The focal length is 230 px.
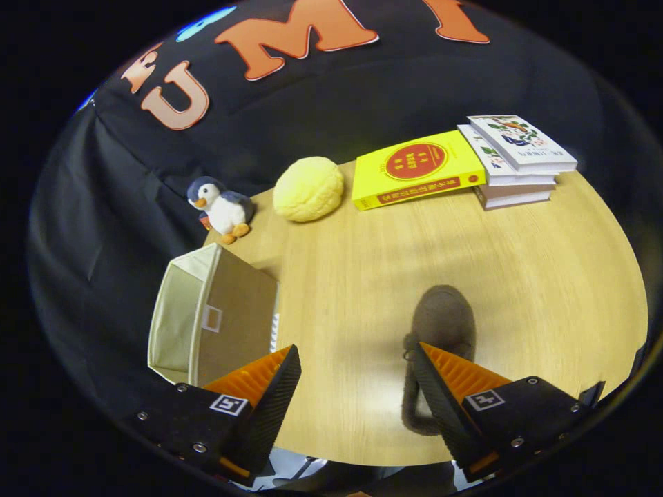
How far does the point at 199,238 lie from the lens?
1012 mm

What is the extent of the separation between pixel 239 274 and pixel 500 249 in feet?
1.444

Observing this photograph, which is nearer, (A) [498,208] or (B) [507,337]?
(B) [507,337]

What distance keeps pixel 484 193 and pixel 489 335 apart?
27.8cm

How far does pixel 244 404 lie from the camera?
0.064 metres

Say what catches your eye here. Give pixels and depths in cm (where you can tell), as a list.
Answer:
- small square white marker (228, 404): 6.3 cm
- desk (356, 276): 40.0 cm
- brown shoe (439, 332)
- storage box (212, 318): 28.3 cm
- bench (528, 276): 24.9 cm

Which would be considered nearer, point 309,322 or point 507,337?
point 507,337

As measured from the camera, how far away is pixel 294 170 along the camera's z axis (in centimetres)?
46.9

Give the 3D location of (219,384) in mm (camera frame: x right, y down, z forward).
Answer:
(-59, 77, 84)

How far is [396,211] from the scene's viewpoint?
438 millimetres

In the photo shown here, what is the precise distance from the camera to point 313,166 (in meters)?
0.466

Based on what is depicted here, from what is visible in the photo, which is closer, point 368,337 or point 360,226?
point 368,337

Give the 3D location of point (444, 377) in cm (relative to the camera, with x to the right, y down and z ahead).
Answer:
(5.5, 7.5, 8.6)

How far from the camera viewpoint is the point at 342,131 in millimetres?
575

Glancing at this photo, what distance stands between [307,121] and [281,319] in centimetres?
60.0

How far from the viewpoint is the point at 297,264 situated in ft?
1.587

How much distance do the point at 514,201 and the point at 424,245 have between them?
20.8cm

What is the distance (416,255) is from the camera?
36.7 centimetres
